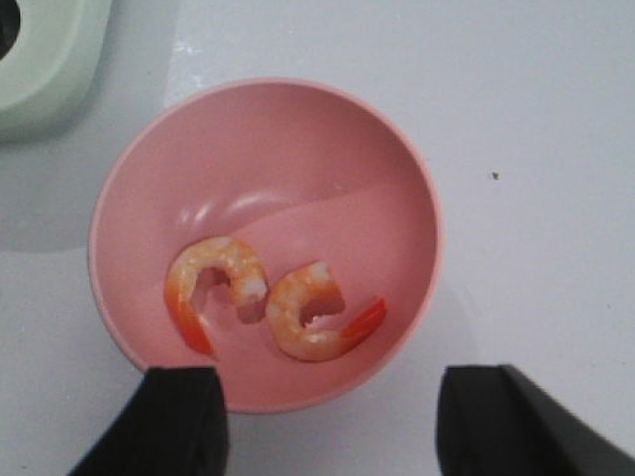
Point <3, 83> nearer to the lens than point <201, 391>?
no

Tell me the distance from the viewpoint to point <24, 360>. Measure in centimetres.
28.2 cm

how far away is point <229, 217> from the camera in this shot
Measure in centimetres.
28.7 cm

